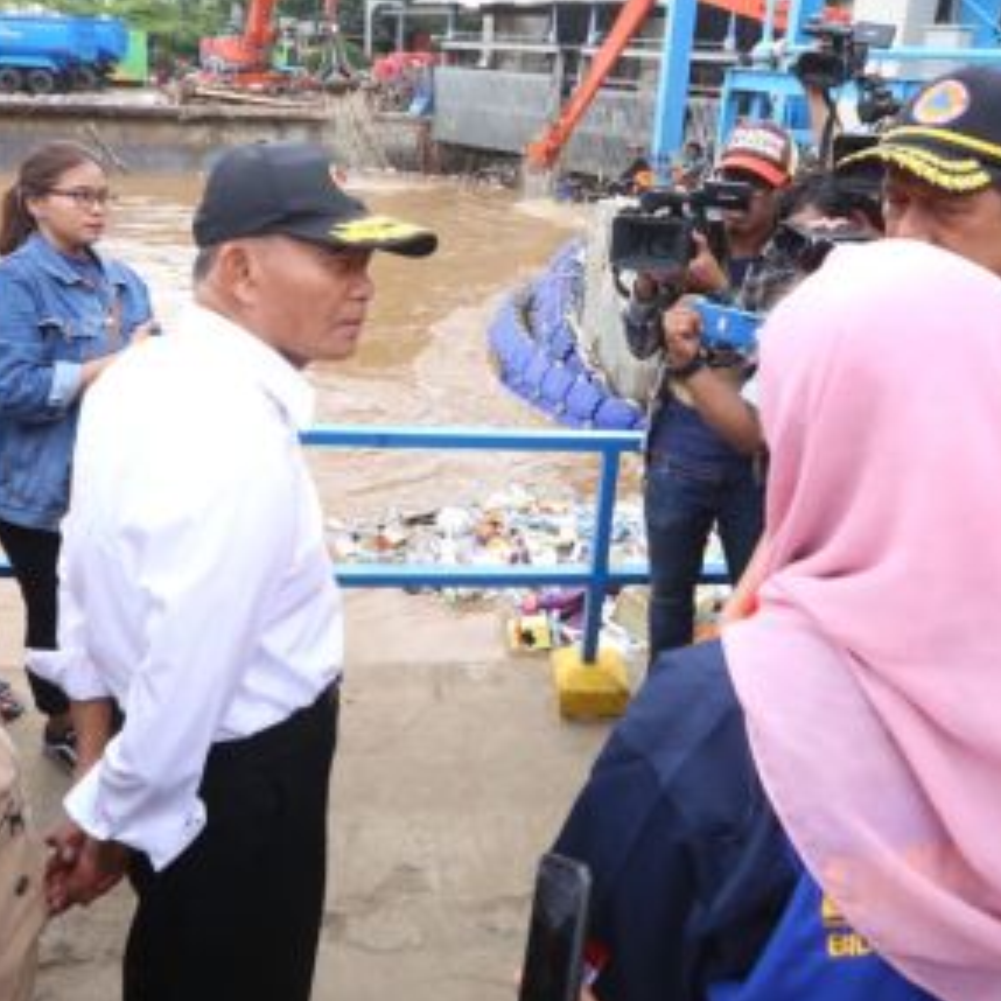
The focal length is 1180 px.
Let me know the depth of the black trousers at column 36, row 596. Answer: approximately 4.2 m
